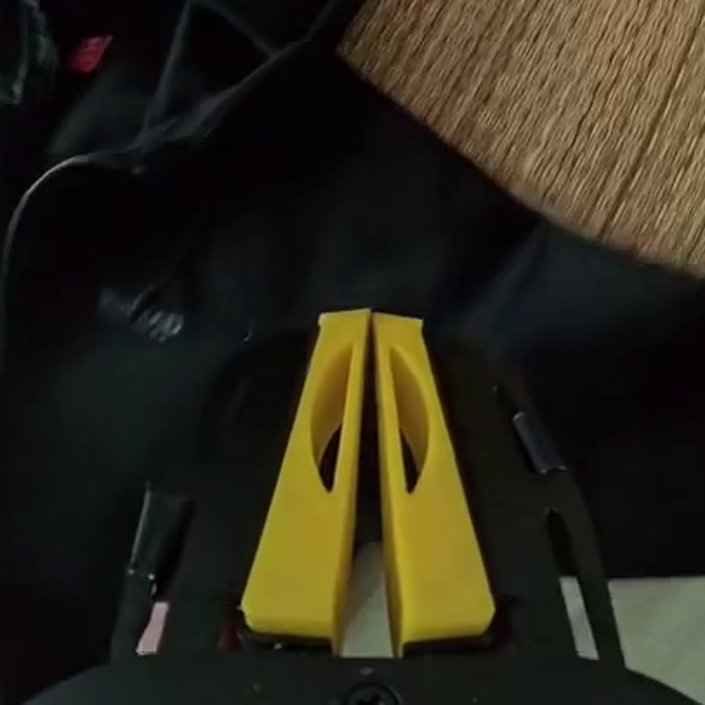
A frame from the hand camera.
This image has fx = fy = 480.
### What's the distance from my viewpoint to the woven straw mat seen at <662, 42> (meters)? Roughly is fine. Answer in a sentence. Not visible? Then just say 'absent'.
Its depth is about 0.19 m.

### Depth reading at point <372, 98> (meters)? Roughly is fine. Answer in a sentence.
It's roughly 0.24 m from the lens.

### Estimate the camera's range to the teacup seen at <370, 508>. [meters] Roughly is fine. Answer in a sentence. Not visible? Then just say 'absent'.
absent

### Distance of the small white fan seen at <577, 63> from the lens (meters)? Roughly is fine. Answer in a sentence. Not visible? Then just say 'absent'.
absent

